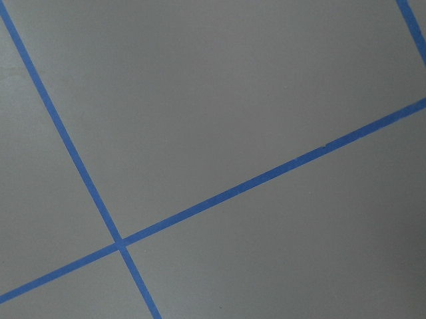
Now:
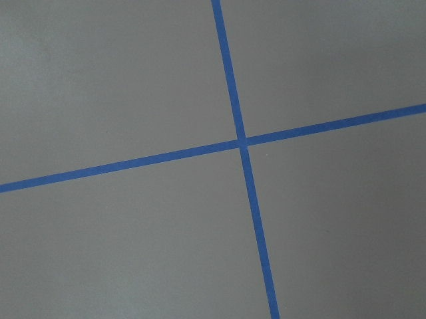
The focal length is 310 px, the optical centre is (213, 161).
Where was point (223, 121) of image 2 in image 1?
[98, 229]
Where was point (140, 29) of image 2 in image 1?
[0, 164]
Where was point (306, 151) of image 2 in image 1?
[180, 239]
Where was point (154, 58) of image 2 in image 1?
[21, 186]
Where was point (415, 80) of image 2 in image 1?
[262, 145]
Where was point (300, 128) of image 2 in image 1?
[168, 219]
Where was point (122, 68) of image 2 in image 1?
out of view
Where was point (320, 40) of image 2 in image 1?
[161, 131]
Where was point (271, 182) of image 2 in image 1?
[157, 274]
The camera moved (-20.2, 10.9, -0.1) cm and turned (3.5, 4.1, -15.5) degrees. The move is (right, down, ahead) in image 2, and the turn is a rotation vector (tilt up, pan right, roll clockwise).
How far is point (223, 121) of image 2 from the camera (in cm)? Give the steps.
In image 1: (98, 229)
Lens distortion: small
With the camera's turn undone = (98, 229) rotated by (-3.5, -4.1, 15.5) degrees = (53, 213)
Parallax in x = 53 − 223 = -170 px
Pixels from centre = 53 − 213 = -160 px
Depth = (focal length × move right − pixels from centre × move ahead) / parallax = (310 × (-20.2) − (-160) × (-0.1)) / (-170) = (-6262 − 16) / (-170) = -6278 / (-170) = 36.9 cm
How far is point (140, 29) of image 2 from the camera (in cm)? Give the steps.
In image 1: (0, 164)
Lens distortion: small
With the camera's turn undone = (0, 164) rotated by (-3.5, -4.1, 15.5) degrees = (-29, 120)
Parallax in x = -29 − 140 = -169 px
Pixels from centre = -29 − 213 = -242 px
Depth = (focal length × move right − pixels from centre × move ahead) / parallax = (310 × (-20.2) − (-242) × (-0.1)) / (-169) = (-6262 − 24.2) / (-169) = -6286.2 / (-169) = 37.2 cm
